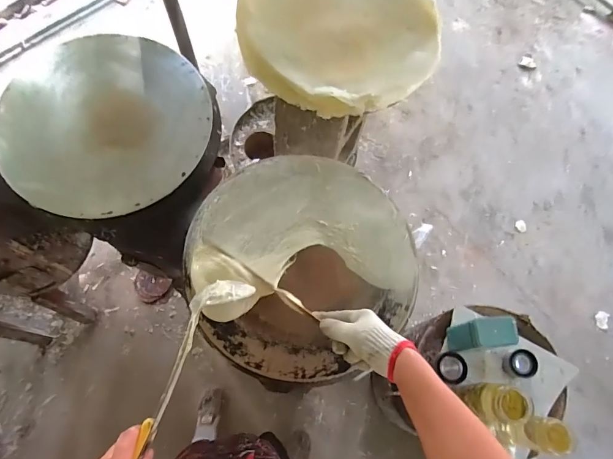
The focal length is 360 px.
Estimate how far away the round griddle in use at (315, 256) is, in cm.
61.0
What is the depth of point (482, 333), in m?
0.789
